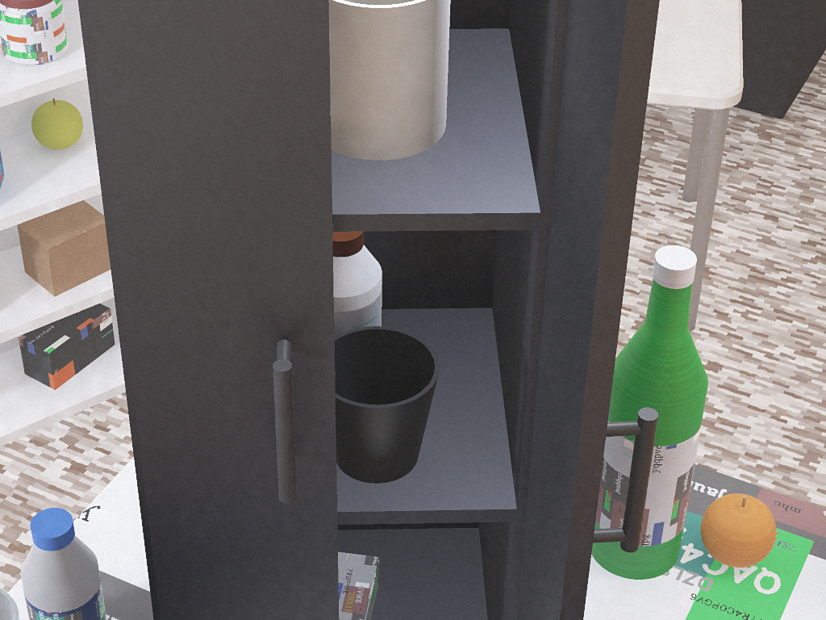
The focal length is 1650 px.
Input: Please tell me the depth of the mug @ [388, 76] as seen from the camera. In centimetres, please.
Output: 92.6 cm
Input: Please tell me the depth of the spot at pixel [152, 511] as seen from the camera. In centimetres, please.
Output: 103.7 cm
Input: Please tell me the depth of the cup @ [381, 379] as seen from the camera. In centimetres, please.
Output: 110.7 cm
